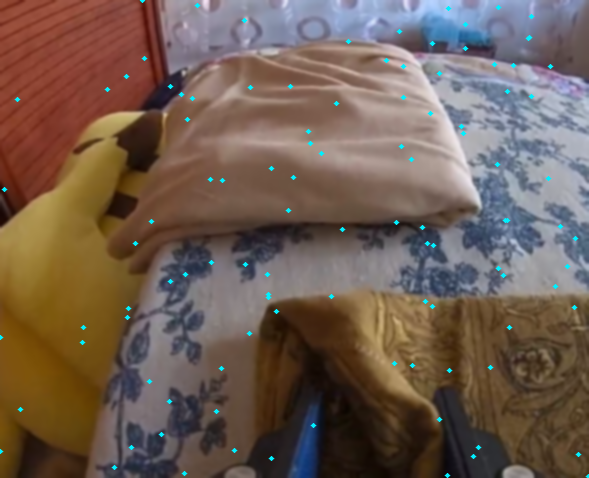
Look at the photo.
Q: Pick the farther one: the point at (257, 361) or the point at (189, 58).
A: The point at (189, 58)
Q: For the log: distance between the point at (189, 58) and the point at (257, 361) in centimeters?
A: 215.2 cm
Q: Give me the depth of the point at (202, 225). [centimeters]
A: 19.0 cm
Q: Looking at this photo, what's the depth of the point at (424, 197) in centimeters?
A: 17.5 cm
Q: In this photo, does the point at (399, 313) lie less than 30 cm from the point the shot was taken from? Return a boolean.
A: True
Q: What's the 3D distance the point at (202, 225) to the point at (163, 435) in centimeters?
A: 9.7 cm
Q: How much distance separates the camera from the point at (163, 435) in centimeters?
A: 12.3 cm
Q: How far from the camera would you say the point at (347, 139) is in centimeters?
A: 19.3 cm
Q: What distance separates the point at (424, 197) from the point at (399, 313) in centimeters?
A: 6.3 cm
